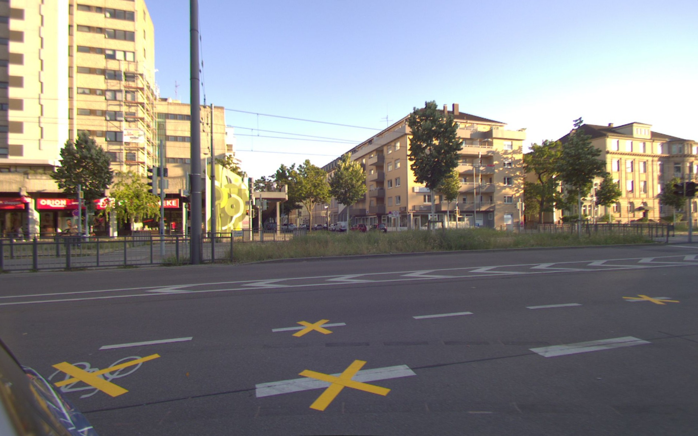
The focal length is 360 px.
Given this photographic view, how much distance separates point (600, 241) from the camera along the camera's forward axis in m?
17.1

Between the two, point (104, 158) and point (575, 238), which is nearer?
point (575, 238)

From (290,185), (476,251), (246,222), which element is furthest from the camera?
(290,185)

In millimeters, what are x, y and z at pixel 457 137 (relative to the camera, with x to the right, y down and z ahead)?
(4818, -3239, 15314)

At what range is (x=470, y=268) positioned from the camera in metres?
10.1

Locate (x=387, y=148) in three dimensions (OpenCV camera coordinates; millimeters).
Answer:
(7115, -10803, 59048)

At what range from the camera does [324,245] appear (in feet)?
45.3

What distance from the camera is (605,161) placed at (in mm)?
18508

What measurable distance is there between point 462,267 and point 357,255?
3.74 metres

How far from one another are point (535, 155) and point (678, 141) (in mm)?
36135

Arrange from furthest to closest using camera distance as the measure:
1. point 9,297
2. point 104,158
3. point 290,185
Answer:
point 290,185 > point 104,158 > point 9,297

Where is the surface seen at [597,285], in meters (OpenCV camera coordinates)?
(5.17, 1.36, 7.37)

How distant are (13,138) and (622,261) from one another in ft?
197

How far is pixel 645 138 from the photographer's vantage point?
223ft

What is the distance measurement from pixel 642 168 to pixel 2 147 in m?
103

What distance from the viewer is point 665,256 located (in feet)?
39.9

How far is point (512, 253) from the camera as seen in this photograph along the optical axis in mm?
13295

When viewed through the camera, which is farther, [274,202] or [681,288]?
[274,202]

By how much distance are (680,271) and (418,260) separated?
21.5 feet

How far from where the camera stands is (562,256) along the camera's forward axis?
497 inches

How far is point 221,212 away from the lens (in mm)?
41886

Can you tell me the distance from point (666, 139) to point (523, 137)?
3604 cm

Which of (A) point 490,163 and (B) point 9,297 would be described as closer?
(B) point 9,297
